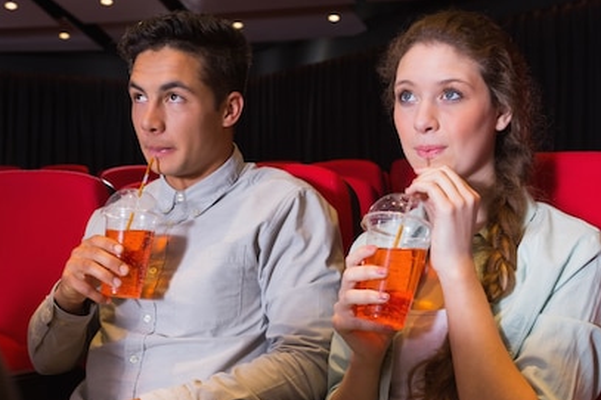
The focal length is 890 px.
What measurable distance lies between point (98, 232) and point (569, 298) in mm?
1067

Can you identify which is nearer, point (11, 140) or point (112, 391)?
point (112, 391)

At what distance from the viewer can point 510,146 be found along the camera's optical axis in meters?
1.54

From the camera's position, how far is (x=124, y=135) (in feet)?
45.5

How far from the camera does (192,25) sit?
6.43 feet

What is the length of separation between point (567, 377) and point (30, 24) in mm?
10795

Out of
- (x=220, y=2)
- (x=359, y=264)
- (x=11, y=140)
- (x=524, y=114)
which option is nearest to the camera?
(x=359, y=264)

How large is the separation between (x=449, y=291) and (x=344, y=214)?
3.03 feet

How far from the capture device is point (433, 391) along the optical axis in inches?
56.3

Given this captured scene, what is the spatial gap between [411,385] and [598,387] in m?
0.29

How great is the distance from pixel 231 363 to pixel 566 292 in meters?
0.67

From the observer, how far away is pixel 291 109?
12.1 meters

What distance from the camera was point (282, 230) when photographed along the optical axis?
1780mm

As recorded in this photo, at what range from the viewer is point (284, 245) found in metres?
1.77

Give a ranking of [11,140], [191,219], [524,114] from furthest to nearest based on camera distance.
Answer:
[11,140] → [191,219] → [524,114]

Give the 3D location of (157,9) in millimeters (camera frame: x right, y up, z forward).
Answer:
(-1624, 2156, 10180)

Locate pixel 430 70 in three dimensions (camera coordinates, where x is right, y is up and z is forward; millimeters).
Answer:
(216, 216, 1501)

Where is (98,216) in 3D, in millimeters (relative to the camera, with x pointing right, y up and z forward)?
(-463, -37, 2035)

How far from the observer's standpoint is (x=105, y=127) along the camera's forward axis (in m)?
13.8

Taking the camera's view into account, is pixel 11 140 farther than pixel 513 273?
Yes

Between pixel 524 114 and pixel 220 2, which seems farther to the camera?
pixel 220 2

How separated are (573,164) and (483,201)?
0.64 ft

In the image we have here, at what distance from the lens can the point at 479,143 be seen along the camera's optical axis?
59.0 inches
